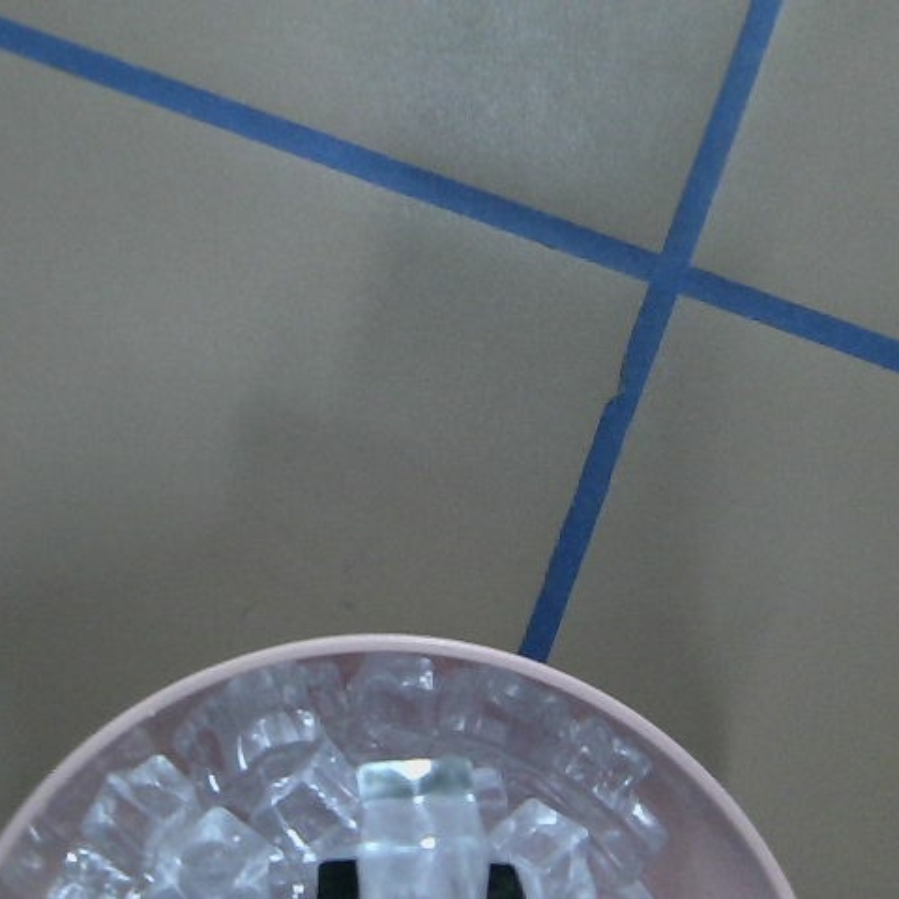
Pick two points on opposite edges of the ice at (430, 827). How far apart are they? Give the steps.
Physical size ≈ 2.2 cm
Edge pixels: (362, 827), (482, 827)
Size in pixels = 482 - 362 = 120 px
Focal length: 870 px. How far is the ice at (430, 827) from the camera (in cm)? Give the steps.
Distance = focal length · physical size / size in pixels = 870 · 2.2 / 120 = 16.0 cm
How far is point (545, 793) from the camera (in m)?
0.227
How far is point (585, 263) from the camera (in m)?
0.289
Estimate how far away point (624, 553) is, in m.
0.287
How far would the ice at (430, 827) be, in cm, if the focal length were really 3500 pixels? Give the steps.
Distance = focal length · physical size / size in pixels = 3500 · 2.2 / 120 = 64.2 cm
